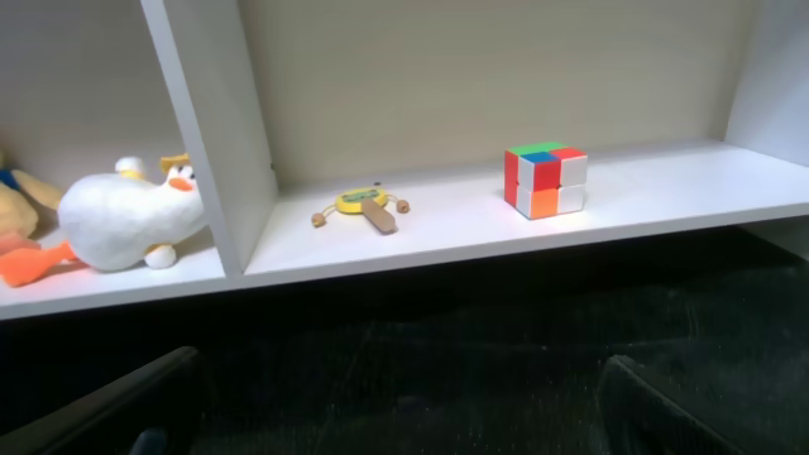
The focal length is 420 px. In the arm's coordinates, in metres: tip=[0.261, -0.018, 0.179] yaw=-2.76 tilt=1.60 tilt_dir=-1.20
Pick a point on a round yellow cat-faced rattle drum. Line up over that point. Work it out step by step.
Round yellow cat-faced rattle drum: at (363, 201)
Where the gripper would land: below the image
Offset right in the image ≈ -0.053 m
Offset up in the image ≈ 0.300 m
Image right, in the arm's axes = (cos(yaw), sin(yaw)) = (cos(-2.76), sin(-2.76)) = (-0.928, -0.372)
Image up, in the arm's axes = (-sin(yaw), cos(yaw)) = (0.372, -0.928)
Move = offset right · image right + offset up · image up = -0.053 · (-0.928, -0.372) + 0.300 · (0.372, -0.928) = (0.161, -0.259) m
Target = tip + move = (0.261, -0.018) + (0.161, -0.259) = (0.422, -0.277) m
Length of the move = √(0.161² + (-0.259)²) = 0.305 m
Lined up before the move (within 0.02 m)? 0.305 ≥ 0.02, so no
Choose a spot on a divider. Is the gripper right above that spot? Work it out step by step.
Divider: at (195, 25)
Where the gripper would land: below the image
Offset right in the image ≈ -0.141 m
Offset up in the image ≈ 0.247 m
Image right, in the arm's axes = (cos(yaw), sin(yaw)) = (cos(-2.76), sin(-2.76)) = (-0.928, -0.372)
Image up, in the arm's axes = (-sin(yaw), cos(yaw)) = (0.372, -0.928)
Move = offset right · image right + offset up · image up = -0.141 · (-0.928, -0.372) + 0.247 · (0.372, -0.928) = (0.223, -0.177) m
Target = tip + move = (0.261, -0.018) + (0.223, -0.177) = (0.484, -0.195) m
Length of the move = √(0.223² + (-0.177)²) = 0.285 m
Lined up (within 0.02 m)? 0.285 ≥ 0.02, so no
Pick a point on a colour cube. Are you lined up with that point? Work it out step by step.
Colour cube: at (546, 166)
Where the gripper would land: below the image
Offset right in the image ≈ 0.106 m
Offset up in the image ≈ 0.244 m
Image right, in the arm's axes = (cos(yaw), sin(yaw)) = (cos(-2.76), sin(-2.76)) = (-0.928, -0.372)
Image up, in the arm's axes = (-sin(yaw), cos(yaw)) = (0.372, -0.928)
Move = offset right · image right + offset up · image up = 0.106 · (-0.928, -0.372) + 0.244 · (0.372, -0.928) = (-0.008, -0.266) m
Target = tip + move = (0.261, -0.018) + (-0.008, -0.266) = (0.253, -0.284) m
Length of the move = √((-0.008)² + (-0.266)²) = 0.266 m
Lined up (within 0.02 m)? 0.266 ≥ 0.02, so no
